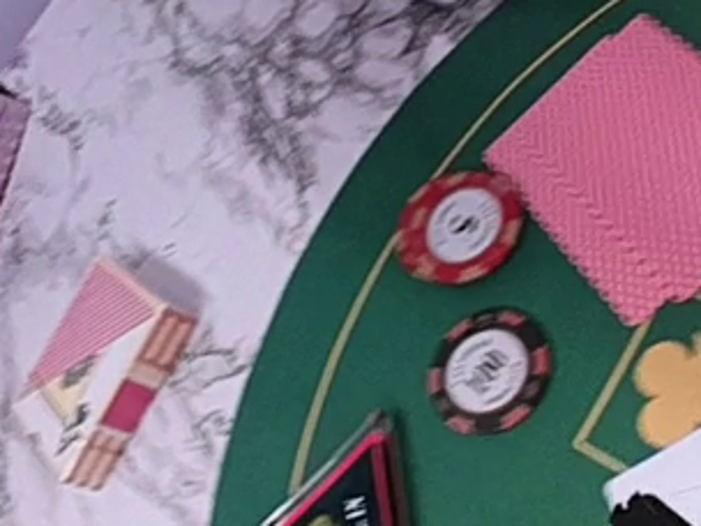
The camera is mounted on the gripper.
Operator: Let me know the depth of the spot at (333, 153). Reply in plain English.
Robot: Its depth is about 12.8 inches.
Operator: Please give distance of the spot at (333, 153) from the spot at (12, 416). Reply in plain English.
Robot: I'd say 8.7 inches.
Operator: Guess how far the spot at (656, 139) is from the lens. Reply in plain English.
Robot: Estimated at 9.5 inches.
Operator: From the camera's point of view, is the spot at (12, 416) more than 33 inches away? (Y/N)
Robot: N.
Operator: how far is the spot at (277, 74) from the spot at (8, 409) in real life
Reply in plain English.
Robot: Roughly 8.9 inches.
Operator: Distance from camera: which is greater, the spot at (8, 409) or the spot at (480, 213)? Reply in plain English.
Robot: That would be the spot at (8, 409).
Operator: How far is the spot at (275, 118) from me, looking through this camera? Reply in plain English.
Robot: I'd say 14.0 inches.
